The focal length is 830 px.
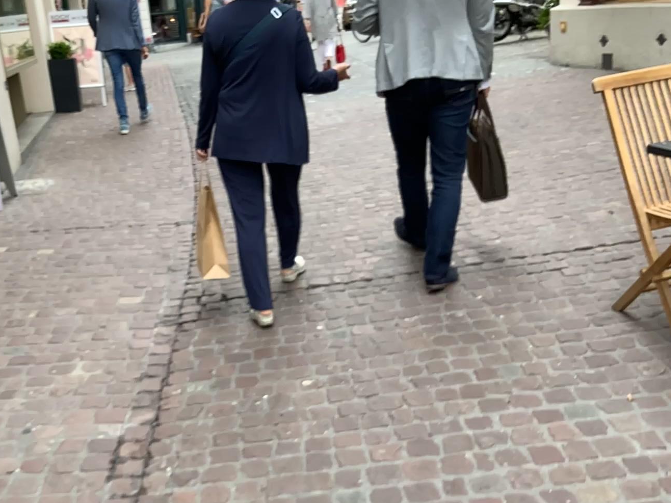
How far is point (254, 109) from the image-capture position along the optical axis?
3481mm

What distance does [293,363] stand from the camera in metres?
3.25

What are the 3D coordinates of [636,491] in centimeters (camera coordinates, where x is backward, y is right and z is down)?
(-226, 80, 64)

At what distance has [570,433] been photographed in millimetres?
2554

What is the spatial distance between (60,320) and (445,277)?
181cm

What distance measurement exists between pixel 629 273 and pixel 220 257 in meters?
2.01

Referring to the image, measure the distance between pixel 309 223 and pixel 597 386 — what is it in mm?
2473

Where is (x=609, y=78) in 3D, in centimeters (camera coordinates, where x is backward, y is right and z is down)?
(-321, 102, -64)

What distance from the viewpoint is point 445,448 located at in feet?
8.34

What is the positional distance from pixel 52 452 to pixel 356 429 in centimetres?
103

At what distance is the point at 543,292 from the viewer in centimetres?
361

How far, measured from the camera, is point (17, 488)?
252 cm

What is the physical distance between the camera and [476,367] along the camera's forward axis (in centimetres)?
303

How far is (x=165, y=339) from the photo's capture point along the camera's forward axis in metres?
3.59

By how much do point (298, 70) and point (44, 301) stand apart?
5.75 ft

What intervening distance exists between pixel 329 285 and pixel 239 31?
127 cm

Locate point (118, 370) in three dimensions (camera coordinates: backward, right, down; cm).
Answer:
(-331, -88, 49)

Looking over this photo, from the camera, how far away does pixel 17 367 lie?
133 inches
